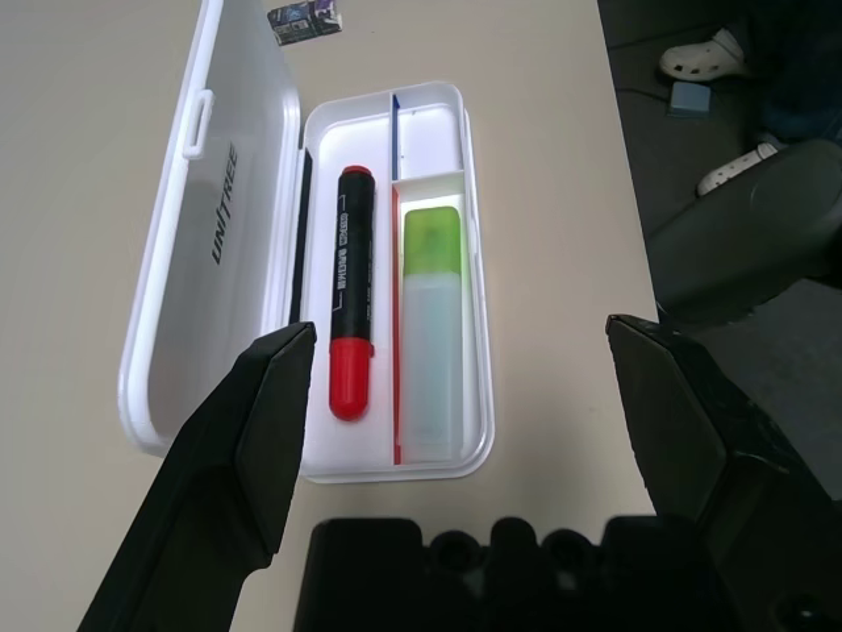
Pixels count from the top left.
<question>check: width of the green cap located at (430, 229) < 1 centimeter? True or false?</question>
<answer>False</answer>
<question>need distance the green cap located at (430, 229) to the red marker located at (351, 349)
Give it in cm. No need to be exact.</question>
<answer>7 centimeters</answer>
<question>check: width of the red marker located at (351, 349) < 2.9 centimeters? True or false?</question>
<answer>True</answer>
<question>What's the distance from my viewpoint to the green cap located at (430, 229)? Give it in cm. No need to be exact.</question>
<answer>25 centimeters</answer>
